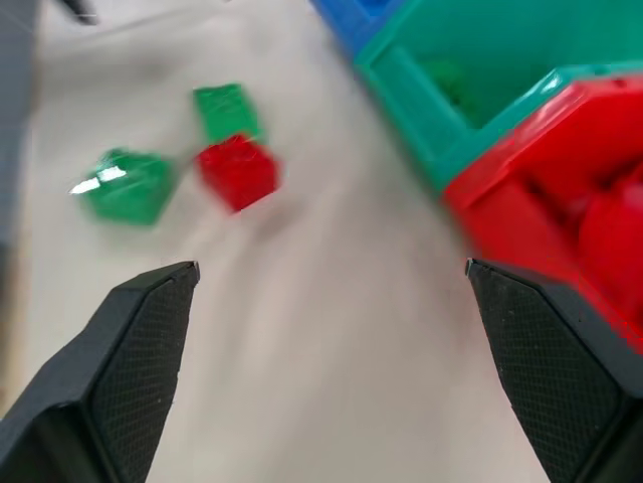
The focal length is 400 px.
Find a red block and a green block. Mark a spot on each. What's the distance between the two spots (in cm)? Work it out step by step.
Red block: at (237, 168), depth ≈ 19.7 cm
Green block: at (226, 110), depth ≈ 23.6 cm
Gap across the image ≈ 4.4 cm
Depth gap = 23.6 − 19.7 = 3.9 cm
Distance = √(gap across the image² + depth gap²) = √(4.4² + 3.9²) = 5.9 cm
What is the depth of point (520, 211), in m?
0.156
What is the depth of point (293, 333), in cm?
16.9
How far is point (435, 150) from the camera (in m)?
0.199
